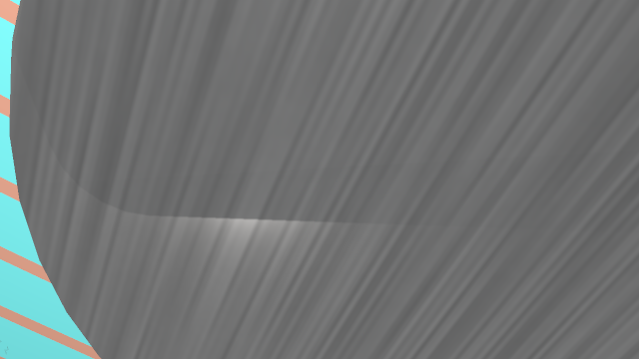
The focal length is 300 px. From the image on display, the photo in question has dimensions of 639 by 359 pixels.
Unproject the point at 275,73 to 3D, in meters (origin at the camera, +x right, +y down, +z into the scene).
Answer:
(-0.003, -0.007, 0.019)

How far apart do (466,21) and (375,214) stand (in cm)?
1.3

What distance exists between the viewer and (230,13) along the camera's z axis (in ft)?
0.058

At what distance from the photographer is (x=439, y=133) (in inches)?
0.75

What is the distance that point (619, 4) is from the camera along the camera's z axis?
1.6 cm

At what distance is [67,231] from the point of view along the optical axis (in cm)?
2.3

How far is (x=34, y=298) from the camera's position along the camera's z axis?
183 millimetres

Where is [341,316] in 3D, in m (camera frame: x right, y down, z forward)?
(0.002, 0.011, 0.024)

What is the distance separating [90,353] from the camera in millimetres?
195

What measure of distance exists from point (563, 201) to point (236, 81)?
0.074 feet

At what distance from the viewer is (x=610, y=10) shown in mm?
17

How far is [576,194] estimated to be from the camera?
2.0 cm
